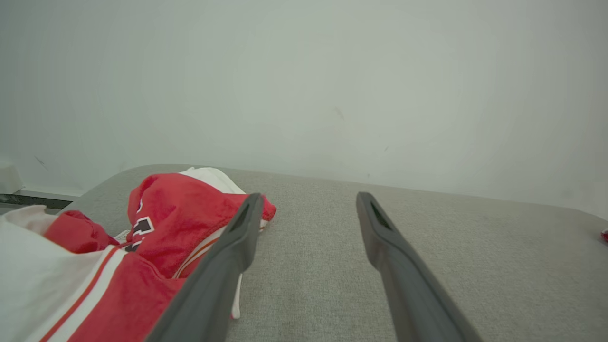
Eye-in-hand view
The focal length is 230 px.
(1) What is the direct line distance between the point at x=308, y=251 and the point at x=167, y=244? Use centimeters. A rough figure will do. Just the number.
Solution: 14
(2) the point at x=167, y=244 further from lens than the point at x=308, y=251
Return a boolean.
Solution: false
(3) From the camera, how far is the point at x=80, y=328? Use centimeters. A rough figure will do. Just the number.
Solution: 13
